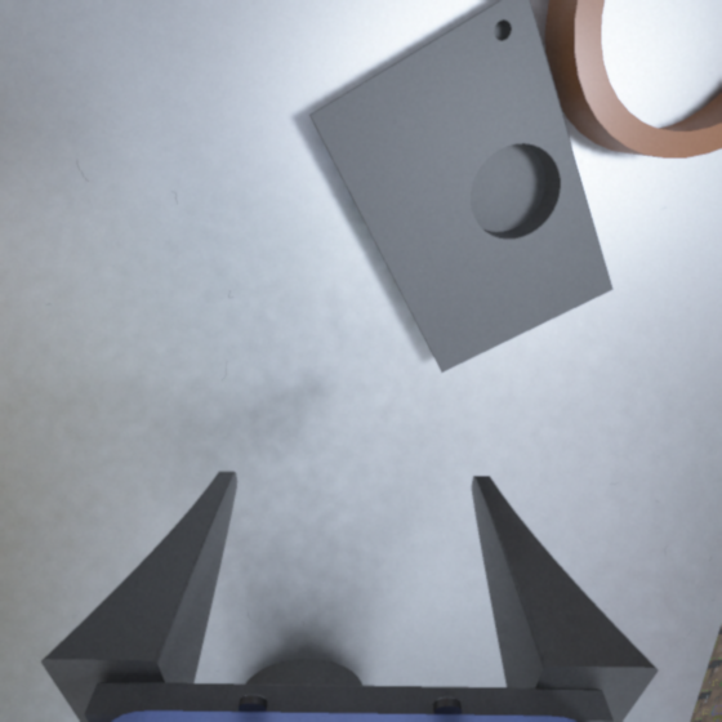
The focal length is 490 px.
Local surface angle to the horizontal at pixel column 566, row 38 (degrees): 90 deg
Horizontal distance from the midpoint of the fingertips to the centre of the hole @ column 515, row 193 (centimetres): 9.7 centimetres
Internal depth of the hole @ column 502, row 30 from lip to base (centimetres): 0.7 centimetres
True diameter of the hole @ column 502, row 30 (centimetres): 0.6 centimetres
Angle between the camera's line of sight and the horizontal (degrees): 63 deg
